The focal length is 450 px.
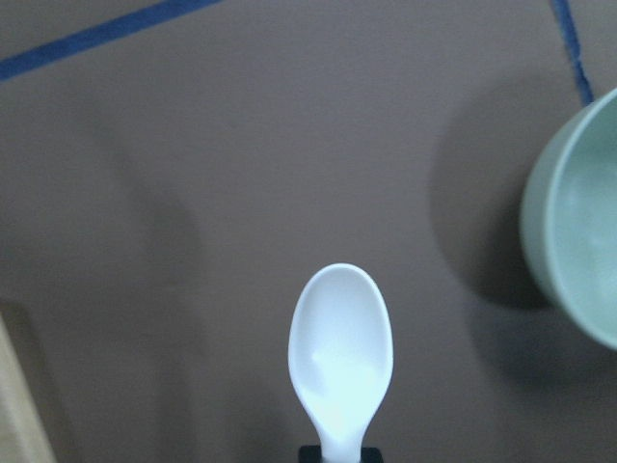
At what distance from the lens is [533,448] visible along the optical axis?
271 millimetres

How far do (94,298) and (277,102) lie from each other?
0.141 metres

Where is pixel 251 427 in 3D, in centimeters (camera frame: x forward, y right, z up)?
(24.9, -3.2, -10.8)

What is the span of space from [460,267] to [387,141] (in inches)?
3.31

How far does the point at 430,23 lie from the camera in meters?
0.249

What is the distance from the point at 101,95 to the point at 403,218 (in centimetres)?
17.3

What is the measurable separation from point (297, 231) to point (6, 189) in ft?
0.492

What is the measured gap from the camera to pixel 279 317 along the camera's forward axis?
0.248m

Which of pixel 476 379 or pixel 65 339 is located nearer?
pixel 65 339

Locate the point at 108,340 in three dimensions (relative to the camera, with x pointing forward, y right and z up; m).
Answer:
(0.236, -0.106, -0.056)

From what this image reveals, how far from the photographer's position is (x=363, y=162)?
0.816 ft

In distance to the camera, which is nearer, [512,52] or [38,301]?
[38,301]

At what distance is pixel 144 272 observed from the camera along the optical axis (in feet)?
0.779

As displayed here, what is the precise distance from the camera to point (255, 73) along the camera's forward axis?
0.239 meters

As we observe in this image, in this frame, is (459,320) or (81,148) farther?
(459,320)

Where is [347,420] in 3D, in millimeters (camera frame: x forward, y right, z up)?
(143, 12, -59)

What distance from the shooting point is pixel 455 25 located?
0.250 m

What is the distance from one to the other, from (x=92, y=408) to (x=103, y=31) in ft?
0.643

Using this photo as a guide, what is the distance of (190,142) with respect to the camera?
0.776 ft

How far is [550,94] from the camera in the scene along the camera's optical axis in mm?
260

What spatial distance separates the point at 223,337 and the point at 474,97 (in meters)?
0.194
